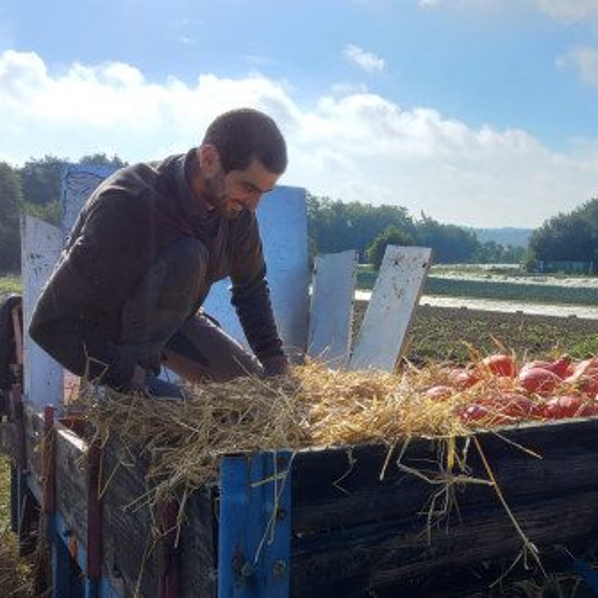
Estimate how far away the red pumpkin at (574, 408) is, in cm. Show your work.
Edge pixels: (543, 411), (597, 405)
Real size ≈ 16.8 cm
Apparent size = √((597 − 543)² + (411 − 405)²) = 54 px
Focal length ≈ 780 px
Distance from the camera = focal length × real size ÷ apparent size = 780 × 16.8 ÷ 54 = 242.7 cm
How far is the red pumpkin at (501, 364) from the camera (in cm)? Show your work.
Edge pixels: (481, 365), (516, 365)
Real size ≈ 13.2 cm
Apparent size = 516 − 481 = 35 px
Distance from the camera = focal length × real size ÷ apparent size = 780 × 13.2 ÷ 35 = 294.2 cm
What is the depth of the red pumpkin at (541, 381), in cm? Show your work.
Edge pixels: (518, 380), (560, 380)
Real size ≈ 14.1 cm
Apparent size = 560 − 518 = 42 px
Distance from the camera = focal length × real size ÷ apparent size = 780 × 14.1 ÷ 42 = 261.9 cm
